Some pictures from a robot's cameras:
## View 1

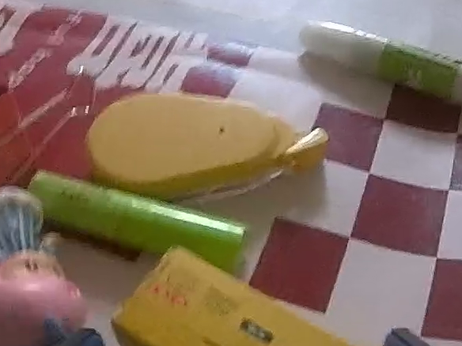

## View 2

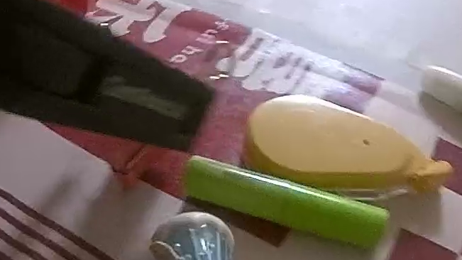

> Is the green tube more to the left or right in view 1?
Left.
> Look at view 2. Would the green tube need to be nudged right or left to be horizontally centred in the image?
Left.
